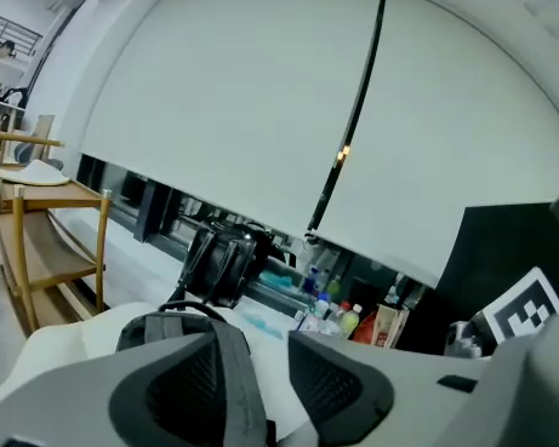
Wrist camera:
Operator: camera to point (x=374, y=248) distance pls
Robot: 66.7 cm
Operator: What is the distance between the camera and the wide white roller blind at (x=232, y=110)?
Robot: 72.0 cm
Operator: Which would the camera see as farther away: point (x=360, y=270) or point (x=323, y=159)?
Robot: Point (x=360, y=270)
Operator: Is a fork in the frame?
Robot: No
